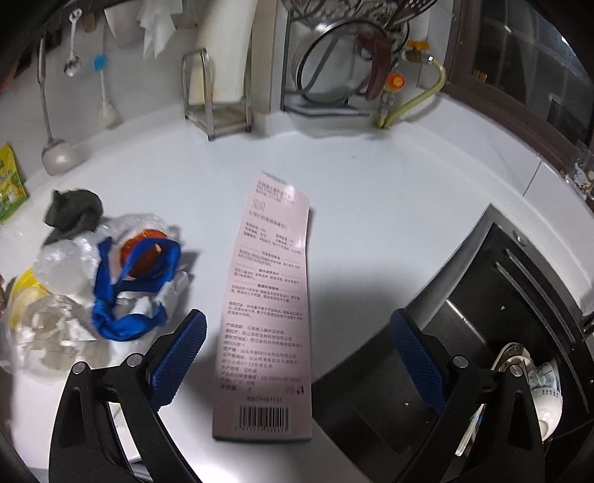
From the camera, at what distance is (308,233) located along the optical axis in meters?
0.203

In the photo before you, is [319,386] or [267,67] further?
[267,67]

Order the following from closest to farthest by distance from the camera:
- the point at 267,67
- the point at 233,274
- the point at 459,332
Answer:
the point at 233,274
the point at 267,67
the point at 459,332

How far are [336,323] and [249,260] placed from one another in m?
0.073

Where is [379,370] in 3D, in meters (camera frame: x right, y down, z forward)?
(0.053, 0.075, 0.127)

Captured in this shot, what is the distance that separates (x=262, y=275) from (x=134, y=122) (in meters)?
0.532

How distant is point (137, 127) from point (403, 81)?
601 mm

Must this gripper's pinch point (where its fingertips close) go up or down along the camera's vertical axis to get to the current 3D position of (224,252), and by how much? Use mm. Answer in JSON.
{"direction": "up", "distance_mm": 38}

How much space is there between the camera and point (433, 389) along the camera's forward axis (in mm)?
62

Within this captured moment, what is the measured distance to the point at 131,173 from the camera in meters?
0.266

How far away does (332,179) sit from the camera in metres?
0.271

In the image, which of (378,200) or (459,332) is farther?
(459,332)

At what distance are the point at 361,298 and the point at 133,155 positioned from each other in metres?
0.436

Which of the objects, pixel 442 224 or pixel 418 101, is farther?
pixel 418 101

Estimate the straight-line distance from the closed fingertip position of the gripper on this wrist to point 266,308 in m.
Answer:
0.023

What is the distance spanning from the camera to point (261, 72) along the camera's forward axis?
28.4cm

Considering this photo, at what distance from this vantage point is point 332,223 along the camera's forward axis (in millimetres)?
215

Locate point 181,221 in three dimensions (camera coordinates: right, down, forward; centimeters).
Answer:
(-11.4, -3.1, 20.1)

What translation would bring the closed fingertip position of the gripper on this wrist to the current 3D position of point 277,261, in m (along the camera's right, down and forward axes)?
(-0.016, -0.031, 0.033)

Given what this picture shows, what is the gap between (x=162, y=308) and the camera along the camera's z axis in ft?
0.390

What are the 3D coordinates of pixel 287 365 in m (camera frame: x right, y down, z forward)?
(-0.006, 0.064, 0.121)

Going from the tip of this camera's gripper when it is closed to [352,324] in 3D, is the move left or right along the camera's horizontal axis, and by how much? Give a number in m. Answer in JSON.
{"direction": "right", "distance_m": 0.036}

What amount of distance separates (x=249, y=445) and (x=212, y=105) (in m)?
0.409

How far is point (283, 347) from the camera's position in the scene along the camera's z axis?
0.416 ft

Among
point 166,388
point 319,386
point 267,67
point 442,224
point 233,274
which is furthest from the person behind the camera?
point 267,67

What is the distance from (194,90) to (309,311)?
47.4cm

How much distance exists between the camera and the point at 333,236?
0.203m
